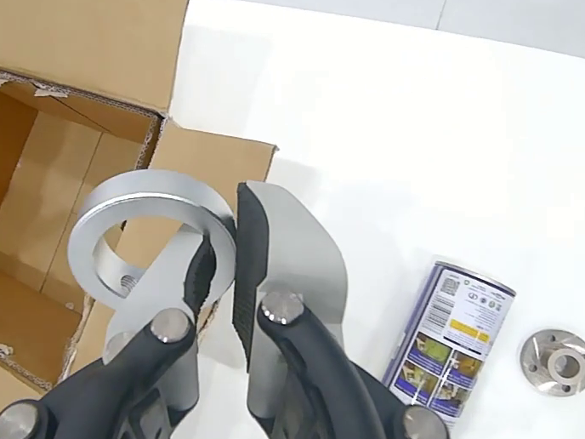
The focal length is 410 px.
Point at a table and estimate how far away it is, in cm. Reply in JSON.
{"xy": [553, 169], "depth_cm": 37.1}
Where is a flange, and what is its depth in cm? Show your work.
Position in the image: (556, 363)
Endpoints: (557, 330), (557, 396)
Span in the image = 396 − 330 = 66 px
Physical span ≈ 5.4 cm
Distance = focal length × physical span / span in the image = 410 × 5.4 / 66 = 33.5 cm
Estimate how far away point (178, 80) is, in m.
0.506
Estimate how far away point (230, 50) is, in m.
0.490
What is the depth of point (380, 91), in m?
0.428
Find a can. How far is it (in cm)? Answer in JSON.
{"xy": [451, 341], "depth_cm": 32.1}
